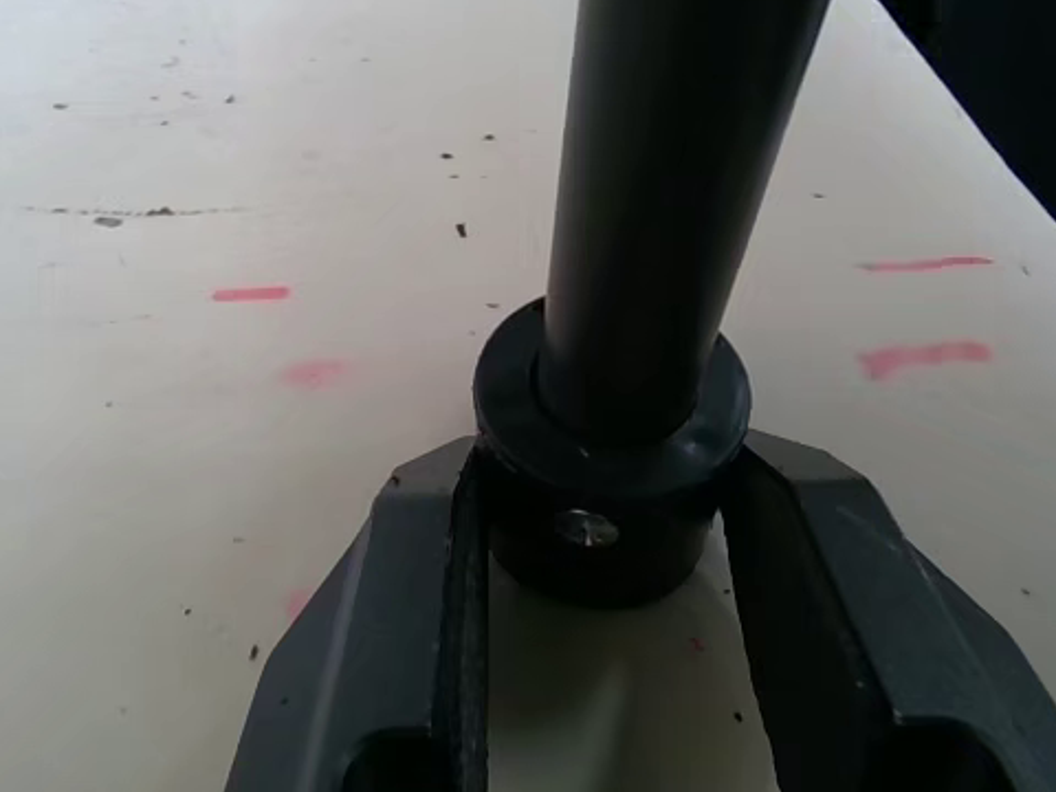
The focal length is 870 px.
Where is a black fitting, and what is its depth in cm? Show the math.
Pixel: (599, 522)
Opposite edges: (483, 437), (716, 483)
Span in the image = sqrt((716 - 483)**2 + (483 - 437)**2) = 237 px
Physical span ~ 2.3 cm
Depth = focal length * physical span / span in the image = 870 * 2.3 / 237 = 8.4 cm
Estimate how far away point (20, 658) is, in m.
0.093
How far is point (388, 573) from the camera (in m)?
0.068
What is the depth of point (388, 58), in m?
0.180
